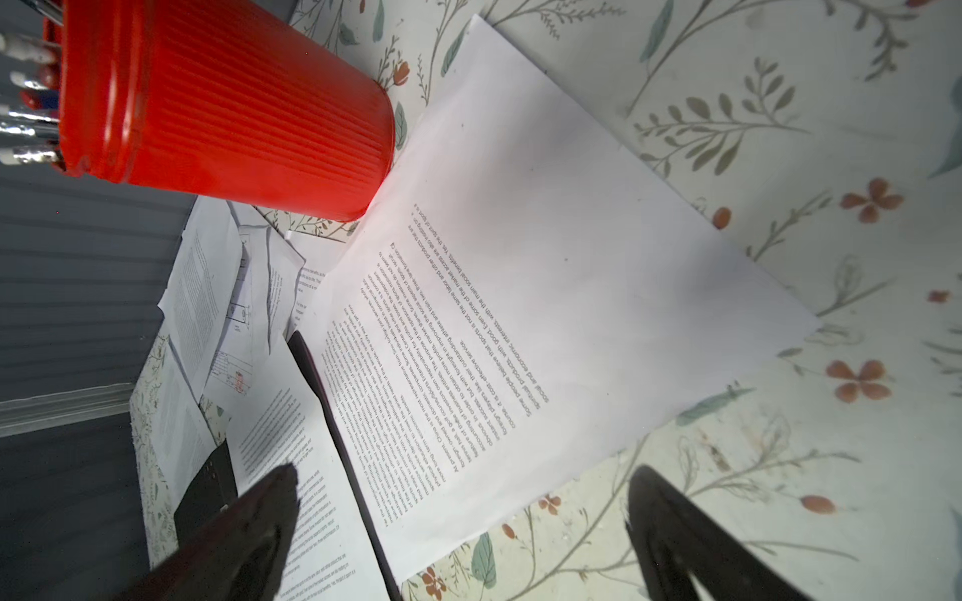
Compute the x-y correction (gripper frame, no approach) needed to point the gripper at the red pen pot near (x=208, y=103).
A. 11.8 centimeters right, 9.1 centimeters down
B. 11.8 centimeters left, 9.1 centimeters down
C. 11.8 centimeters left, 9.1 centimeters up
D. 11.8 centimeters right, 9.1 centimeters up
C. 11.8 centimeters left, 9.1 centimeters up
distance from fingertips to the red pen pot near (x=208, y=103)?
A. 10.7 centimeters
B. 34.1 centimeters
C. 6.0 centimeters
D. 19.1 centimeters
D. 19.1 centimeters
